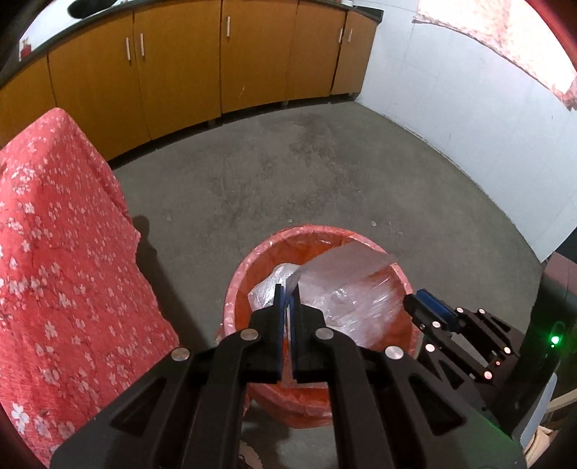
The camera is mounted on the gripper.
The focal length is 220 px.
So how far away from us is the point at 177,196 in this picture? Don't use digits.
seventy-three centimetres
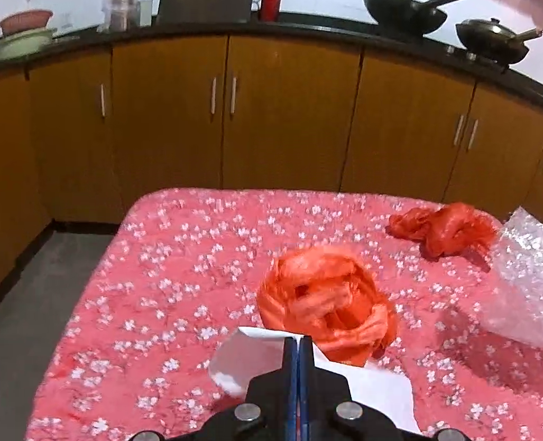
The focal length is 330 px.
So how far away from us is the point at 308,424 in this picture? Don't use digits.
seven centimetres
